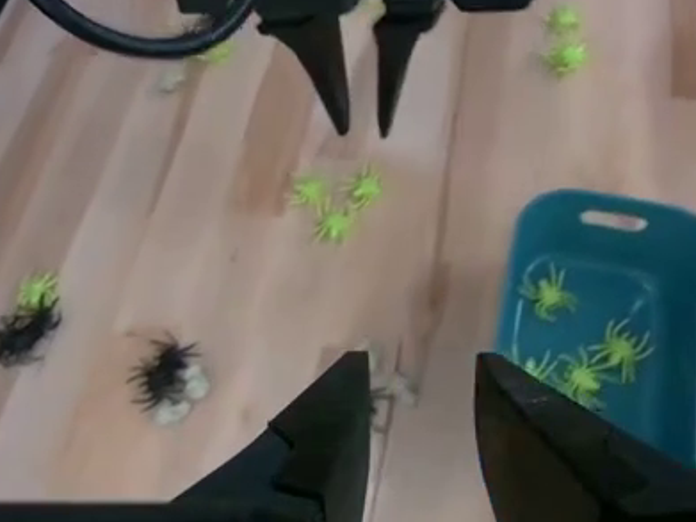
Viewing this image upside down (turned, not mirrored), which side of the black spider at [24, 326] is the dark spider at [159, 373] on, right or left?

left

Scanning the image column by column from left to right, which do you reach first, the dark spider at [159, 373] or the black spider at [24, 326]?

the black spider

